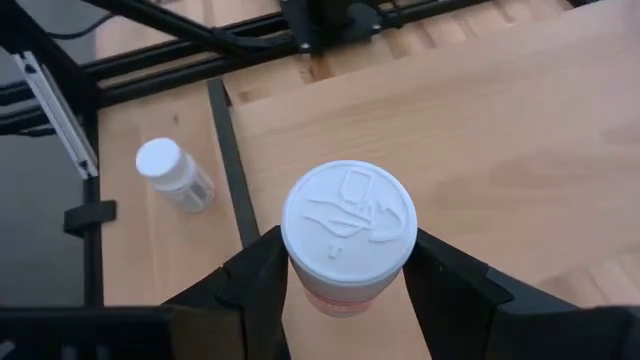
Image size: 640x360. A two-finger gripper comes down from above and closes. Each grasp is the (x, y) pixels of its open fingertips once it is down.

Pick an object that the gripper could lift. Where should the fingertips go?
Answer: [[146, 196], [197, 150]]

